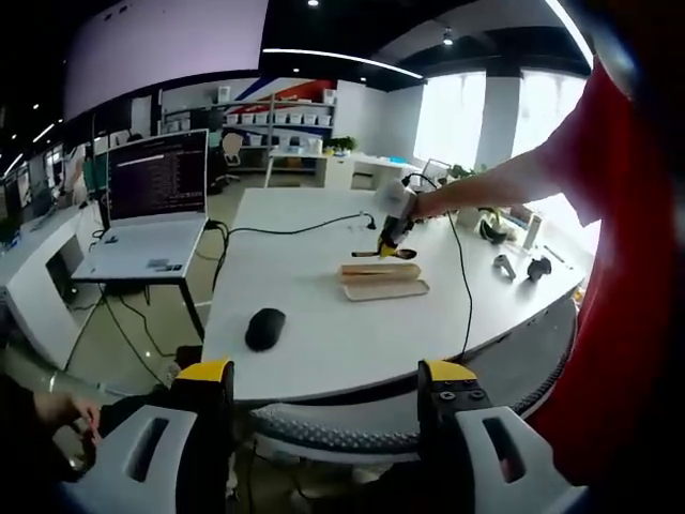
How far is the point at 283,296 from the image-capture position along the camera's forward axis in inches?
20.09

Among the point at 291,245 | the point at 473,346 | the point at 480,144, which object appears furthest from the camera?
the point at 480,144

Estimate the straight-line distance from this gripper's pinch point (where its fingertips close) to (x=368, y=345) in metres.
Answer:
0.322

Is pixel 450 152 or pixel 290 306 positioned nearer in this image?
pixel 290 306

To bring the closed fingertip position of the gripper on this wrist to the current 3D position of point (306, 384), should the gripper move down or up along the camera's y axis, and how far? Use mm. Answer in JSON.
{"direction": "down", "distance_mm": 156}

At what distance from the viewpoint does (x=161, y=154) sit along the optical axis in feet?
1.401

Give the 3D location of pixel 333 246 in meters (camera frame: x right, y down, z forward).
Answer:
(-0.005, -0.041, 0.736)

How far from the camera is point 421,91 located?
3490mm

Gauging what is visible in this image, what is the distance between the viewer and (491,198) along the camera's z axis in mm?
332

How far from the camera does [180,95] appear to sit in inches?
148.43

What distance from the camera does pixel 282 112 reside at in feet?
14.849

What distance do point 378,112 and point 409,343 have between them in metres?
5.935

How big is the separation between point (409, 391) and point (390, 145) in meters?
5.571

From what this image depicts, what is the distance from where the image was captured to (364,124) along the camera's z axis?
492.7 centimetres

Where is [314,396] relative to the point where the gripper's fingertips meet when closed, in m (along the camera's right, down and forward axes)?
(-0.031, 0.171, 0.193)

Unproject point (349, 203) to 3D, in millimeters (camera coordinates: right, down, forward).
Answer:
(74, -285, 1140)

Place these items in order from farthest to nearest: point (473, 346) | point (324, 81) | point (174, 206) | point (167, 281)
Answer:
1. point (324, 81)
2. point (174, 206)
3. point (473, 346)
4. point (167, 281)

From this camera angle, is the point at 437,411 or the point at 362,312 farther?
the point at 362,312

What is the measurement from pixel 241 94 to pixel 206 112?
2.178 m

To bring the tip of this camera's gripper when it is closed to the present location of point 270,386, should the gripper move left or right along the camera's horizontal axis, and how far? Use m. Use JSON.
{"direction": "left", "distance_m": 0.103}

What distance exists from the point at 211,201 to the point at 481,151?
4.238 metres

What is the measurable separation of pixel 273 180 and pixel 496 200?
14.824 ft

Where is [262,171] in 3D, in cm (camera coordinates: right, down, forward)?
(-169.6, -205.5, 485.3)

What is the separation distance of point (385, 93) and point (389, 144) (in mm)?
1488

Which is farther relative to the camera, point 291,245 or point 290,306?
point 291,245

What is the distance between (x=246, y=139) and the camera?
4647 millimetres

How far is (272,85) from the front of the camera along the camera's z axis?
4.317 metres
